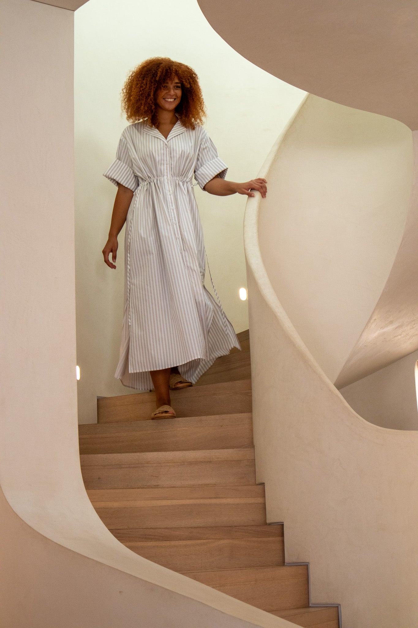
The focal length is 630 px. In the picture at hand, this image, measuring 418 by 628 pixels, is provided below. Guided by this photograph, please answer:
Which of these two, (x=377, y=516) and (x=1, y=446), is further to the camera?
(x=377, y=516)

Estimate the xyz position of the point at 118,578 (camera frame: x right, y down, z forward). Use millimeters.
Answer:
(-207, 599, 1441)

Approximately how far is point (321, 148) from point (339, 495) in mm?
2030

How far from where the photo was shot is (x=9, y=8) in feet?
5.87

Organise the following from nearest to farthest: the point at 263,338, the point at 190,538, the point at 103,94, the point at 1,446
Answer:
the point at 1,446
the point at 190,538
the point at 263,338
the point at 103,94

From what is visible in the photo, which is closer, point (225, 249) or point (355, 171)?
point (355, 171)

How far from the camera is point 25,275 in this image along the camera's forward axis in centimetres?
173

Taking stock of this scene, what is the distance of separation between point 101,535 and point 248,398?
1639 millimetres

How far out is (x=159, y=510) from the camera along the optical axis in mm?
2471

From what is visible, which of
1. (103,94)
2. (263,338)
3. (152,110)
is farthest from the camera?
(103,94)

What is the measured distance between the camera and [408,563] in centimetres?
243

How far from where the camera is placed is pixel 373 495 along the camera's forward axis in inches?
97.3

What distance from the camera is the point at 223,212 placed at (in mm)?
4609

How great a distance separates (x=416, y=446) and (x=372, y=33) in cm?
155

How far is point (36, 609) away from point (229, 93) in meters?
4.01

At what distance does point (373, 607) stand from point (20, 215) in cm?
193

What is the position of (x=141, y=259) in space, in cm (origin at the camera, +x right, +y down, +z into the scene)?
(-34, -28, 324)

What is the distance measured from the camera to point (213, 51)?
4.70 metres

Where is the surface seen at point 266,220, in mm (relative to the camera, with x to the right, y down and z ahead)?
(320, -513, 3506)

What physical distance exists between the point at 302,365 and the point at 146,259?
3.41 feet

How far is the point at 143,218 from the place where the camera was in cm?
327

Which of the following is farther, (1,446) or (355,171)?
(355,171)

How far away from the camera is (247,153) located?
15.3 feet
